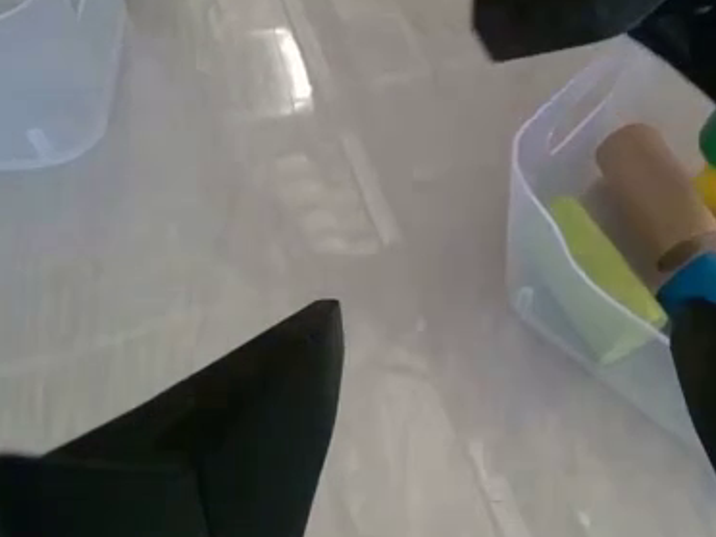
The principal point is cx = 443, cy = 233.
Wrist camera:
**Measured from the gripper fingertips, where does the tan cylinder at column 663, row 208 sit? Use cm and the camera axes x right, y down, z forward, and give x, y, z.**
(8.0, -2.8, 14.8)

